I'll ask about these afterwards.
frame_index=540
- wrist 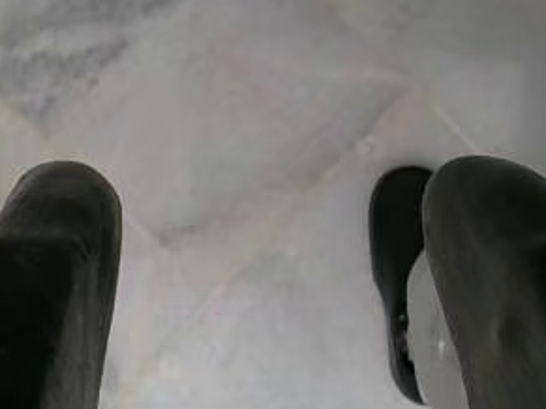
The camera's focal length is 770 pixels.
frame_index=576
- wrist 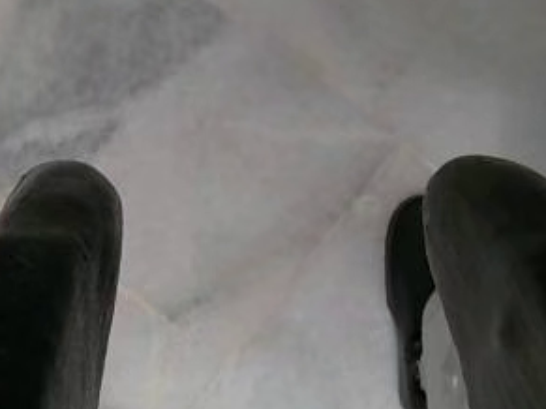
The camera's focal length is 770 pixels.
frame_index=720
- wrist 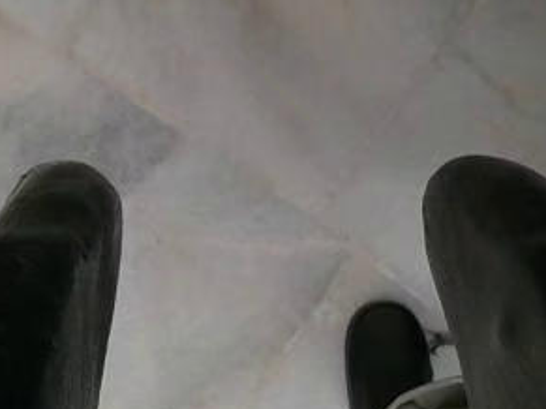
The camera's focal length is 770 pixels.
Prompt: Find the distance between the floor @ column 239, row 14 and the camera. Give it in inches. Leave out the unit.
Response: 26.5

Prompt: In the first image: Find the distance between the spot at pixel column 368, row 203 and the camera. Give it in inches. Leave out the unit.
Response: 25.4

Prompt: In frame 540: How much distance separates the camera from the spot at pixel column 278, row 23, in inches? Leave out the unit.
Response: 25.0

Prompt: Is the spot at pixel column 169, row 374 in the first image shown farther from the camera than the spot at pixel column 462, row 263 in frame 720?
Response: Yes.

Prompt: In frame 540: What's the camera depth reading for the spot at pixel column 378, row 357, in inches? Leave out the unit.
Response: 25.9

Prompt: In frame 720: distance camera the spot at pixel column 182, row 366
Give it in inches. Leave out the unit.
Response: 26.2

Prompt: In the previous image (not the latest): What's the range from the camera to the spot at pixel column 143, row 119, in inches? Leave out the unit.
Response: 25.8

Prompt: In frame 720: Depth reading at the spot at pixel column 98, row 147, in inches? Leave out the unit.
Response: 26.5

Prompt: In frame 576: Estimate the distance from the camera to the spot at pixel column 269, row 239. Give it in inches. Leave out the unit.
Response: 25.9

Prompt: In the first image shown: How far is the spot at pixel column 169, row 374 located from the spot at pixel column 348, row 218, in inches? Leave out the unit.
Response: 8.2

